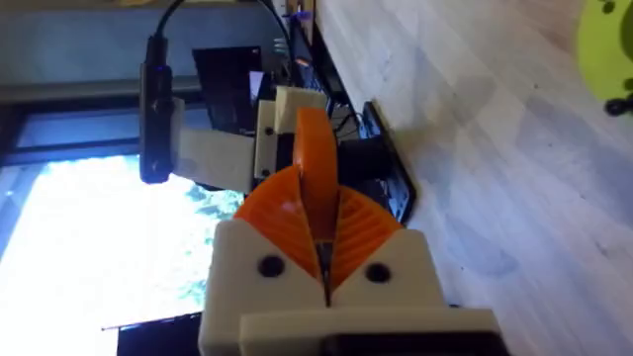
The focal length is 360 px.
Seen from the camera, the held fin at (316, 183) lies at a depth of 18.3 centimeters.
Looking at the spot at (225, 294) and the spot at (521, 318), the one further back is the spot at (521, 318).
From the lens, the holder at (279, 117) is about 32.2 centimeters away.
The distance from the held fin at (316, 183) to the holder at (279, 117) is 15.3 centimeters.
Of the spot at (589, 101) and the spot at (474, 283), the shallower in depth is the spot at (589, 101).
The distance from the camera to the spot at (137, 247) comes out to 284.5 centimeters.
